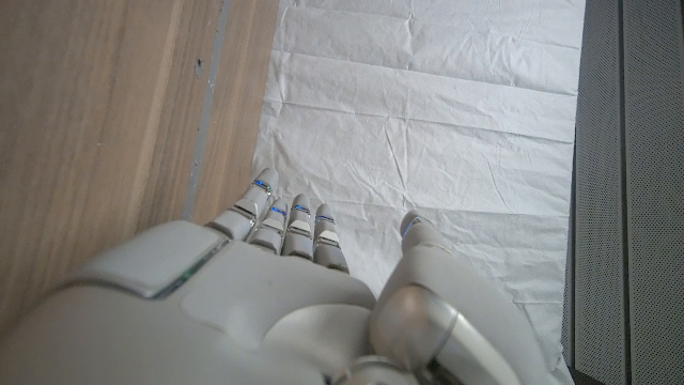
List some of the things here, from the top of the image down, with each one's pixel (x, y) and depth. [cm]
white cloth: [462, 112], 59.3 cm
grey perforated panel: [600, 318], 109.4 cm

